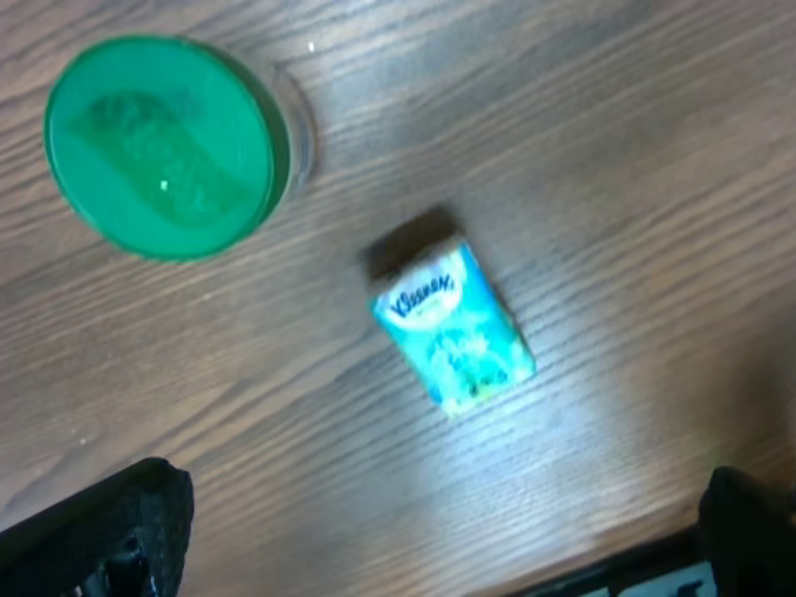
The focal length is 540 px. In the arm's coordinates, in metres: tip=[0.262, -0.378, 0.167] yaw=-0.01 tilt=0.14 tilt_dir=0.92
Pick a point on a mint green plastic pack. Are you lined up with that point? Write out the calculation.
Mint green plastic pack: pixel (441, 314)
Going straight down, the gripper lands at: (409, 253)
Gap right in the picture ≈ 0.014 m
Gap up in the picture ≈ -0.023 m
Picture right, in the arm's axes = (cos(yaw), sin(yaw)) = (cos(-0.01), sin(-0.01)) = (1.000, -0.010)
Picture up, in the arm's axes = (-sin(yaw), cos(yaw)) = (0.010, 1.000)
Move = gap right · picture right + gap up · picture up = 0.014 · (1.000, -0.010) + (-0.023) · (0.010, 1.000) = (0.014, -0.023) m
New position = tip + move = (0.262, -0.378) + (0.014, -0.023) = (0.276, -0.401) m
Length of the move = √(0.014² + (-0.023)²) = 0.027 m
Lined up (within 0.02 m)? 0.027 ≥ 0.02, so no
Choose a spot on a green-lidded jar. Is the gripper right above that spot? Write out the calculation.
Green-lidded jar: pixel (179, 140)
Going straight down, the gripper lands at: (409, 253)
Gap right in the picture ≈ -0.068 m
Gap up in the picture ≈ 0.054 m
Picture right, in the arm's axes = (cos(yaw), sin(yaw)) = (cos(-0.01), sin(-0.01)) = (1.000, -0.010)
Picture up, in the arm's axes = (-sin(yaw), cos(yaw)) = (0.010, 1.000)
Move = gap right · picture right + gap up · picture up = -0.068 · (1.000, -0.010) + 0.054 · (0.010, 1.000) = (-0.067, 0.055) m
New position = tip + move = (0.262, -0.378) + (-0.067, 0.055) = (0.195, -0.323) m
Length of the move = √((-0.067)² + 0.055²) = 0.087 m
Lined up (within 0.02 m)? 0.087 ≥ 0.02, so no
